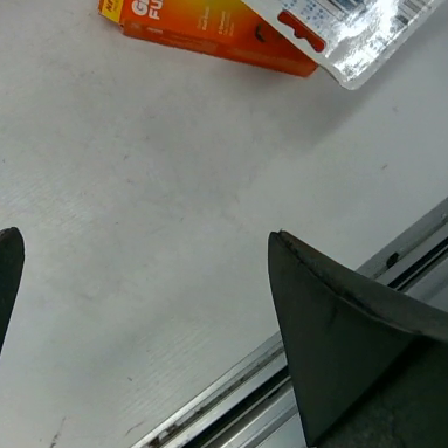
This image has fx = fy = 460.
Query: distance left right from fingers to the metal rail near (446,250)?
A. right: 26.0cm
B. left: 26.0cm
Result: A.
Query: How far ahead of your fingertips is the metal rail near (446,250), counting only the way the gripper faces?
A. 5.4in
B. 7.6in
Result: A.
